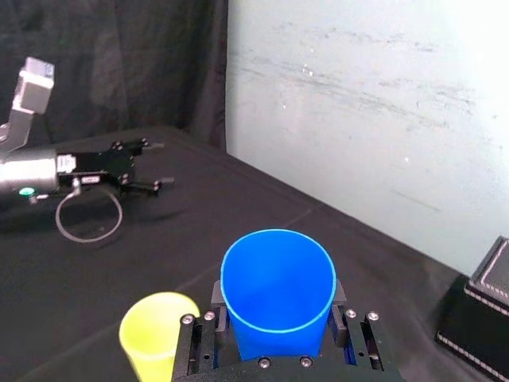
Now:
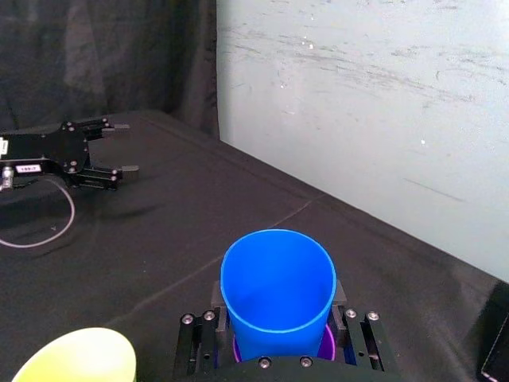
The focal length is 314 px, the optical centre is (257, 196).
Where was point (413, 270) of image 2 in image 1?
[391, 265]
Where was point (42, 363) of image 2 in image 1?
[134, 313]
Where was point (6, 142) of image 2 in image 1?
[74, 158]
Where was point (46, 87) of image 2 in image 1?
[79, 106]
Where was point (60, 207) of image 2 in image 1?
[103, 211]
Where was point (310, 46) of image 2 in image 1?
[310, 73]
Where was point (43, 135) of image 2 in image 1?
[99, 153]
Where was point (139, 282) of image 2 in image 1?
[176, 271]
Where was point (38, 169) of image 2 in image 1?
[97, 180]
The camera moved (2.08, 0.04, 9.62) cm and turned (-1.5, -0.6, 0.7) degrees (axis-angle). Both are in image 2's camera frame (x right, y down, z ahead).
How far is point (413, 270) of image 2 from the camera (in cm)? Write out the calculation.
In image 1: (391, 265)
Lens distortion: small
Without the rotation = (391, 265) rotated by (1.5, 0.6, -0.7) degrees = (395, 255)
Disparity in x = 395 − 413 = -18 px
Pixels from centre = 395 − 257 = 138 px
Depth = (focal length × move right − pixels from centre × move ahead) / disparity = (314 × 2.08 − 138 × 9.62) / (-18) = (653.12 − 1327.56) / (-18) = -674.44 / (-18) = 37.5 cm
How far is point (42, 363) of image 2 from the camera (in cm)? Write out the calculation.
In image 1: (134, 313)
Lens distortion: small
Without the rotation = (134, 313) rotated by (1.5, 0.6, -0.7) degrees = (140, 305)
Disparity in x = 140 − 42 = 98 px
Pixels from centre = 140 − 257 = -117 px
Depth = (focal length × move right − pixels from centre × move ahead) / disparity = (314 × 2.08 − (-117) × 9.62) / 98 = (653.12 − (-1125.54)) / 98 = 1778.66 / 98 = 18.1 cm
